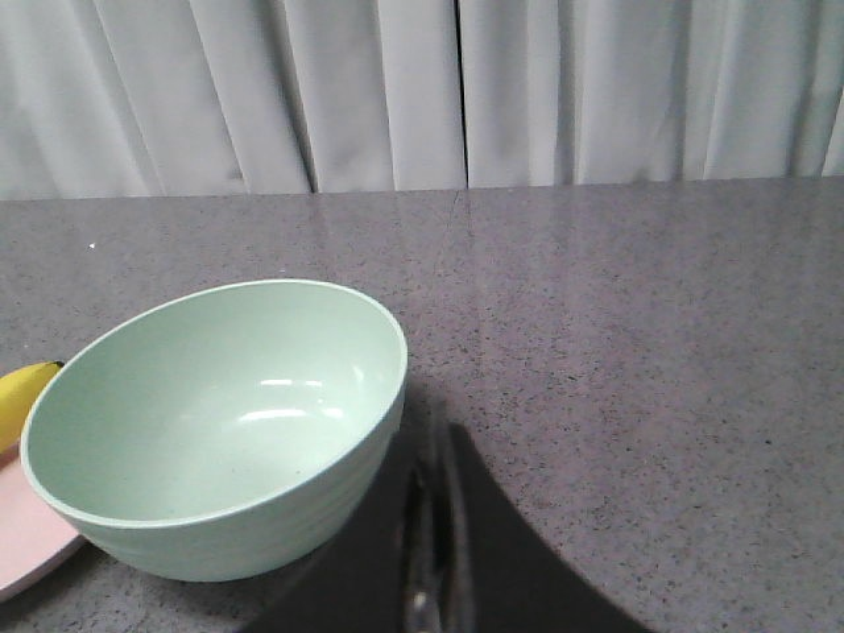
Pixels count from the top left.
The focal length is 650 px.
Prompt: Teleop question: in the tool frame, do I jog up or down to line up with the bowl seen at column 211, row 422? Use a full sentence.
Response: In the gripper frame, the vertical direction toward the bowl seen at column 211, row 422 is down.

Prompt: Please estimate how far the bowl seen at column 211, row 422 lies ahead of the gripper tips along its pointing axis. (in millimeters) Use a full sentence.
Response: The fingertips would draw level with the bowl seen at column 211, row 422 after a forward move of 275 millimeters.

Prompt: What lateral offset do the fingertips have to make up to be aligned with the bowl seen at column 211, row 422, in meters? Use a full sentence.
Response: Taken left-right from the claw, the bowl seen at column 211, row 422 is located 0.141 meters left.

